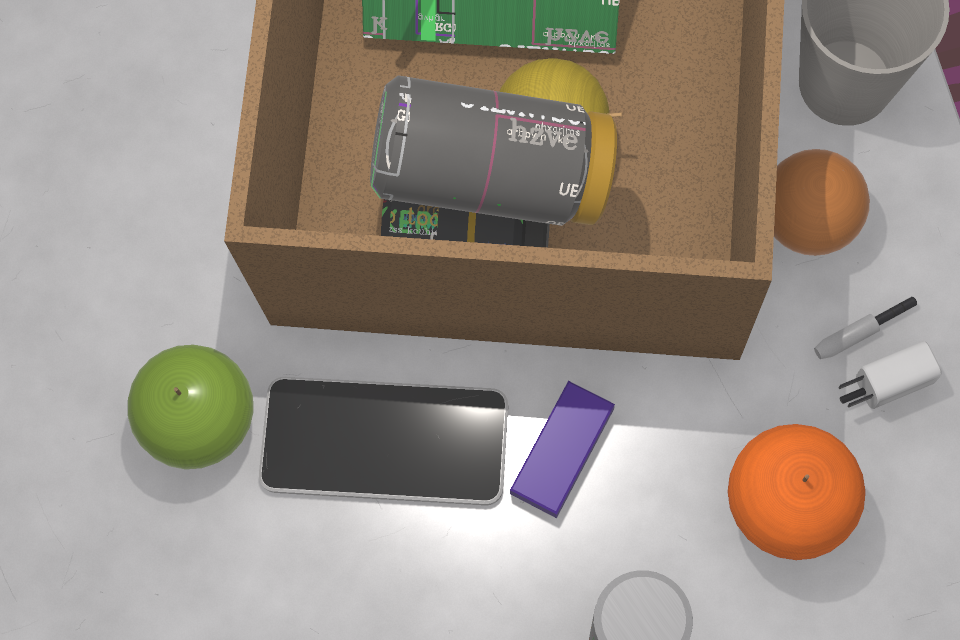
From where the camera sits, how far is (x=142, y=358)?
1.143 meters

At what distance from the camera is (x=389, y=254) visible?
98.0 centimetres

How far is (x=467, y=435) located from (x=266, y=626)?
170 millimetres

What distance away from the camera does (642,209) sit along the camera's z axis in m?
1.155

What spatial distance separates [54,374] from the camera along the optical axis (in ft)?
3.747

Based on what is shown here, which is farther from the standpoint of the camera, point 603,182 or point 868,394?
point 868,394

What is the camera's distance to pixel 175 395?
1.062m

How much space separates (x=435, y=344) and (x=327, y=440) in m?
0.093

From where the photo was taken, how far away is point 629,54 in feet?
3.888

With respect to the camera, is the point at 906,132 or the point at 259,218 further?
the point at 906,132

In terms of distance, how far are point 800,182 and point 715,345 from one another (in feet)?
0.369

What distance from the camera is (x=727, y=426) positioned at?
3.662ft

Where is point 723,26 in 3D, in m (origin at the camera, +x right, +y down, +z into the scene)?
(0.162, -0.195, 1.188)

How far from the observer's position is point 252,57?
3.321ft

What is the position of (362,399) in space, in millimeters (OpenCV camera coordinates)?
(-74, 50, 1121)

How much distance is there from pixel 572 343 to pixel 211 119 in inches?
11.27

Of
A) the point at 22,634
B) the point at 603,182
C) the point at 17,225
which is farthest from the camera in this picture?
the point at 17,225
